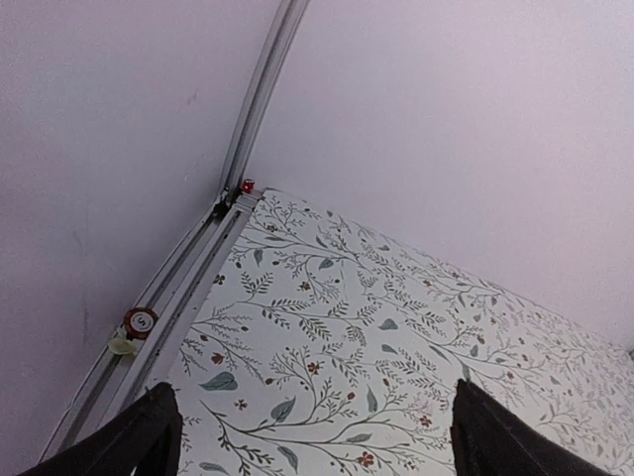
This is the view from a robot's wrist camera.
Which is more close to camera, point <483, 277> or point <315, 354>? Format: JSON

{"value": "point <315, 354>"}

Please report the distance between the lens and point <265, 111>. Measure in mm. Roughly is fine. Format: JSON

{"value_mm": 495}

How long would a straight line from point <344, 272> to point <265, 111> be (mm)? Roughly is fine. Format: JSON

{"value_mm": 269}

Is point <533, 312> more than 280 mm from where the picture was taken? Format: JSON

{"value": true}

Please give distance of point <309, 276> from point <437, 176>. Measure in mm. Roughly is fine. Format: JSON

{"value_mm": 267}

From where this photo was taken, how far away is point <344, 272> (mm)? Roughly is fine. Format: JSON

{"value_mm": 462}

